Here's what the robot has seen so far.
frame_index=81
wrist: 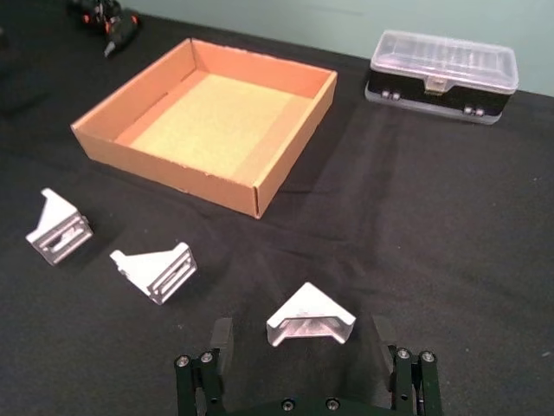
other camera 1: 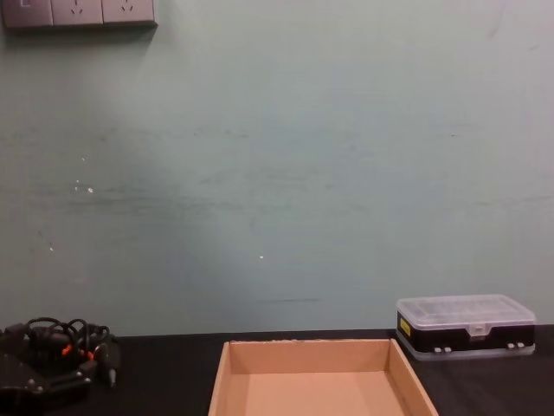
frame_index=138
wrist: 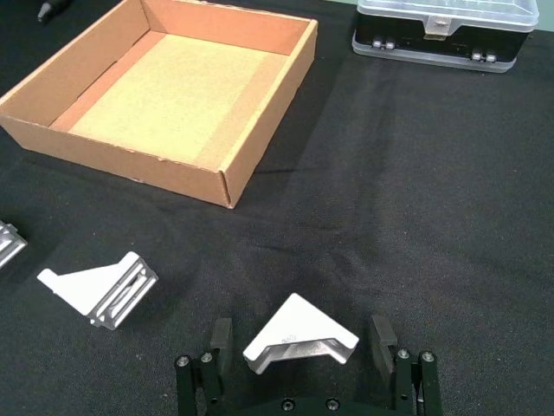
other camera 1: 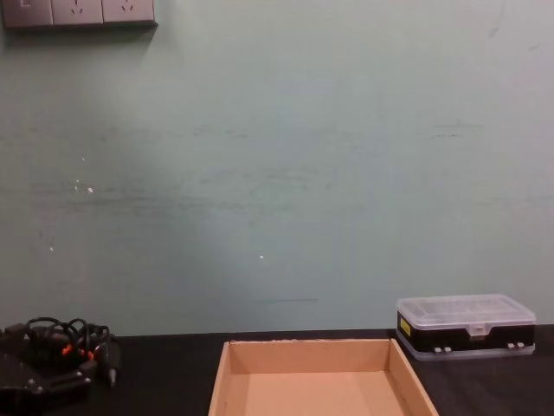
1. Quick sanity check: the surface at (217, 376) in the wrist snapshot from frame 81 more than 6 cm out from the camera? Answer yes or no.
Yes.
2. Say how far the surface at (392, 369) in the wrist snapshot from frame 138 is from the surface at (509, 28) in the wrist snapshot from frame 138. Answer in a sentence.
Going straight from the surface at (392, 369) in the wrist snapshot from frame 138 to the surface at (509, 28) in the wrist snapshot from frame 138 covers 31.7 cm.
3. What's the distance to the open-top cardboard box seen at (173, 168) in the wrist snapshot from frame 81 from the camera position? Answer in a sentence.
The depth of the open-top cardboard box seen at (173, 168) in the wrist snapshot from frame 81 is 30.1 cm.
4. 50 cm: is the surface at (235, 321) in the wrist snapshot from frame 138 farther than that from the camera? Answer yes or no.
No.
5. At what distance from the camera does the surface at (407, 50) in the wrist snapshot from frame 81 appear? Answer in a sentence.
In camera coordinates, the surface at (407, 50) in the wrist snapshot from frame 81 has a depth of 39.9 cm.
